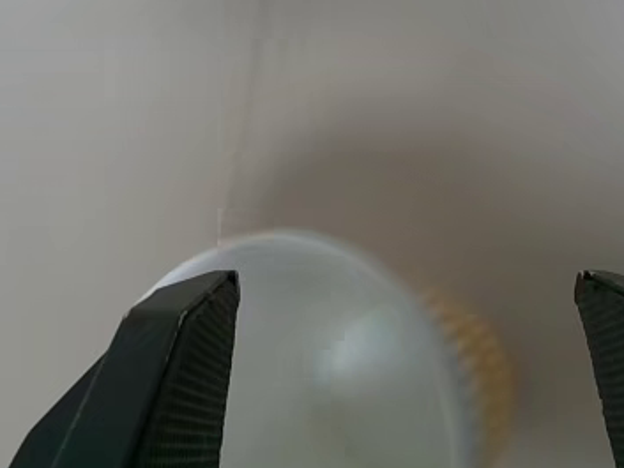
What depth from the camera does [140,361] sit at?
0.229ft

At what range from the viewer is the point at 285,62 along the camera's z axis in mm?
226

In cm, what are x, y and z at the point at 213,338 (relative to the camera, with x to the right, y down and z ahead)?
(-1.2, 1.3, 8.4)

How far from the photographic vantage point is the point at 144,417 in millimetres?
64

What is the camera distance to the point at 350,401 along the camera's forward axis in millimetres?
175

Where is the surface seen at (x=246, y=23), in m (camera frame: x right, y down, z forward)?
(-0.022, -0.071, 0.235)

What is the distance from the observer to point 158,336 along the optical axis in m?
0.073

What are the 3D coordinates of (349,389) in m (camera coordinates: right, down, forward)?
(0.009, 0.039, 0.176)

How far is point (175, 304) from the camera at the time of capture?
0.080 m

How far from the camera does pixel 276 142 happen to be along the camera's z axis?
0.741ft

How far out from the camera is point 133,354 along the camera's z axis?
71 millimetres

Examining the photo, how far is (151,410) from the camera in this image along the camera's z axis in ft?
0.212
